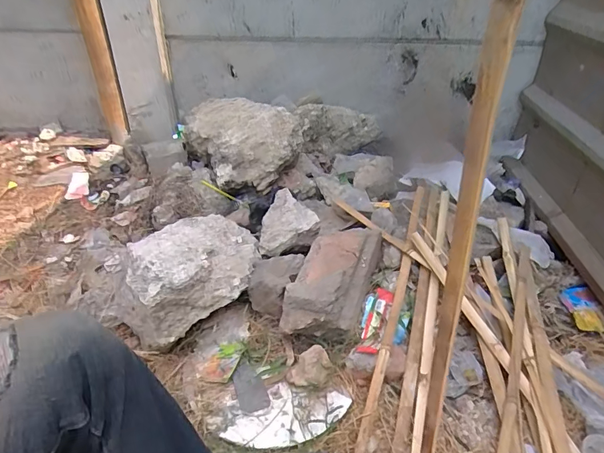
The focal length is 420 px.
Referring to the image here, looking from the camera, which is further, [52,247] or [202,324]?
[52,247]

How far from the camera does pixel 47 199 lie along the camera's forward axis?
4.342 ft

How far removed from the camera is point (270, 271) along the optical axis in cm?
96.1

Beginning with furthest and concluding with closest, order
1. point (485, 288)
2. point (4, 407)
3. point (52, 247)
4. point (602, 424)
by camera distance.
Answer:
point (52, 247) > point (485, 288) > point (602, 424) > point (4, 407)

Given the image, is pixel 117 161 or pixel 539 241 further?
pixel 117 161

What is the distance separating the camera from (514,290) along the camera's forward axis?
99.5cm

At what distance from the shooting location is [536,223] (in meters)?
1.24

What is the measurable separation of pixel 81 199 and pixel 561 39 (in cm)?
156.4

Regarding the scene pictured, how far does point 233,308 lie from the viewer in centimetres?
101.8

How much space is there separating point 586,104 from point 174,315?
1205mm

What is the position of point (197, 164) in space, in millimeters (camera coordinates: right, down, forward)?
(-346, -205, 1379)

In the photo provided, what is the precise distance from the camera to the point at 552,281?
1.10 m

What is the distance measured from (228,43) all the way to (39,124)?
2.736ft

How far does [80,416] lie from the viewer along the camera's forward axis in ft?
1.25

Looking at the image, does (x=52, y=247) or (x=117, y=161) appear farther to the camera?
(x=117, y=161)

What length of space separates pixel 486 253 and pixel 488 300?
6.65 inches

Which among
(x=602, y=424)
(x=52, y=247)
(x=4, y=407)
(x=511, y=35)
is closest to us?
(x=511, y=35)

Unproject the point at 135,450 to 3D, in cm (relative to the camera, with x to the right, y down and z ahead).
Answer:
(-17.6, 23.6, 43.9)

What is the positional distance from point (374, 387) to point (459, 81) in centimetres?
115.5

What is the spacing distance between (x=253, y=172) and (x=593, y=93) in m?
0.95

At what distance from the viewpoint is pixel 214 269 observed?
3.080 ft

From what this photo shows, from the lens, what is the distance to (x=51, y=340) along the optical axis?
14.97 inches

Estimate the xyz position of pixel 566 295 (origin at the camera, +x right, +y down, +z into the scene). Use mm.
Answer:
(673, 175, 1062)
